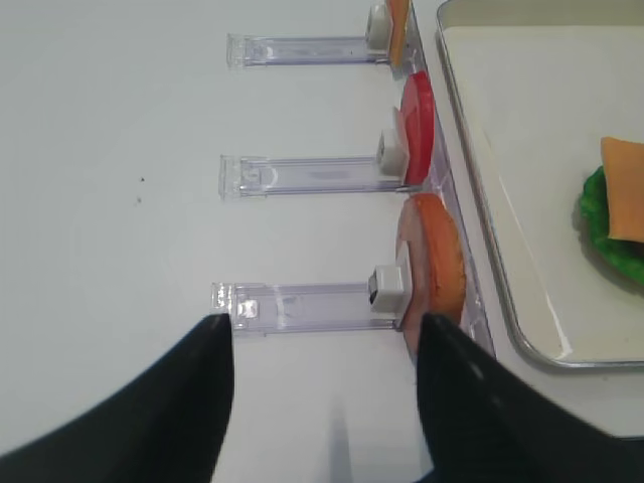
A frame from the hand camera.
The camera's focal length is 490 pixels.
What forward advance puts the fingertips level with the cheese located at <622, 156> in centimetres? 23.9
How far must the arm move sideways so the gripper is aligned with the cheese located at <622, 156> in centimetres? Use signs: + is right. +21.3
